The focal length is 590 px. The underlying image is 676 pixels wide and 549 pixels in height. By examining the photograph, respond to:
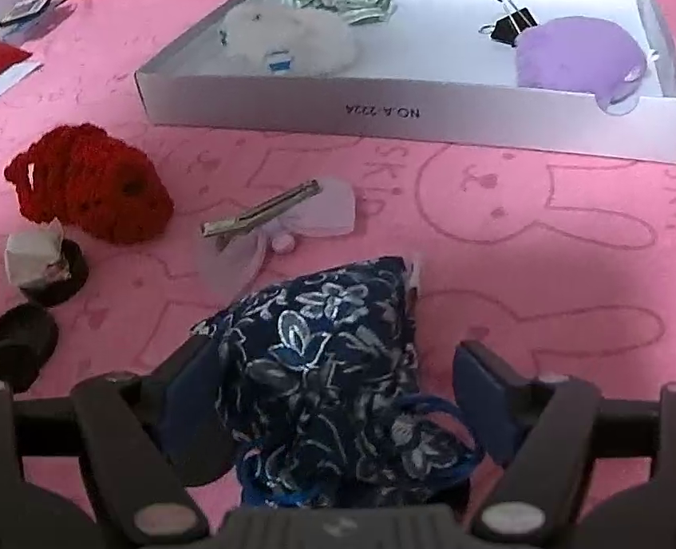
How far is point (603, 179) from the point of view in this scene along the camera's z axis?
0.813ft

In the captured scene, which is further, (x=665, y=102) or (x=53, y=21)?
(x=53, y=21)

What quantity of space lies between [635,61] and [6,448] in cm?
31.0

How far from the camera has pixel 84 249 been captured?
10.47 inches

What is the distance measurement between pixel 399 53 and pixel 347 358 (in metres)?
0.276

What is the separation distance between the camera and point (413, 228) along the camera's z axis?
24.5 cm

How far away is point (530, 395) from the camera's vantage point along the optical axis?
95 mm

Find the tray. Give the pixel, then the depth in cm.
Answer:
(428, 117), 27.8 cm

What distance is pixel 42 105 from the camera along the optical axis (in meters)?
0.404

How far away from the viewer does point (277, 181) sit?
0.283 meters

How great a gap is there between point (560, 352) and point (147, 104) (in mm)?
269

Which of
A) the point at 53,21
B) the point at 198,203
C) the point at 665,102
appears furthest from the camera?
the point at 53,21

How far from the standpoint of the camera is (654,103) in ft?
0.754

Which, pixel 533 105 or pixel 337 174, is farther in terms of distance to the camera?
pixel 337 174

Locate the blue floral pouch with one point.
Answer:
(325, 359)

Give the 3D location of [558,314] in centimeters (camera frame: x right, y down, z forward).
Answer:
(7.8, 1.5, 20.1)

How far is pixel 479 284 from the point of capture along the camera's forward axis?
0.711 ft

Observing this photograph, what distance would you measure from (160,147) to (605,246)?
0.241 meters

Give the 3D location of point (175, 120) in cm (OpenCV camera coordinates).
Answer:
(-9.7, -9.0, 33.5)
